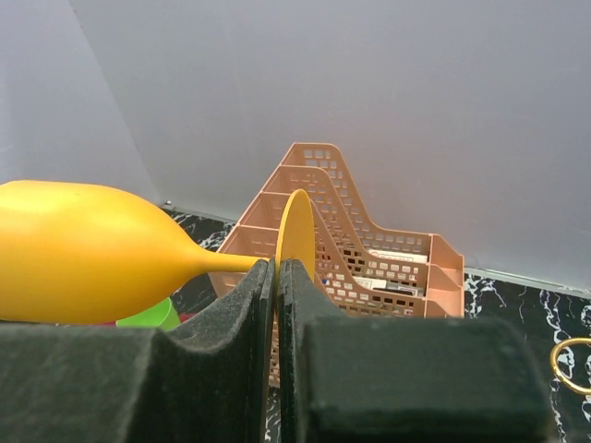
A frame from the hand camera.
Q: Find the depth of the point at column 202, row 180.
A. 0.49 metres
B. 0.96 metres
A: B. 0.96 metres
Q: How far is the point at column 310, row 137 from where the picture was taken?
A. 0.37 metres
B. 0.74 metres
A: B. 0.74 metres
Q: Using depth, how far is the point at column 1, row 222 from the point at column 162, row 62?
A. 0.43 metres
B. 0.72 metres
A: B. 0.72 metres
Q: Roughly how far is the point at column 202, row 180 from the point at column 274, row 86 in the actual scene?
A. 0.36 metres
B. 0.18 metres
A: A. 0.36 metres
Q: Where along the depth axis is the point at column 210, row 241, counting from the camera?
A. 0.43 metres
B. 0.91 metres
A: B. 0.91 metres
Q: Give me the direct distance from the point at column 283, row 191 to the point at column 310, row 137.
A. 0.10 metres
B. 0.03 metres
C. 0.18 metres
D. 0.05 metres
A: C. 0.18 metres
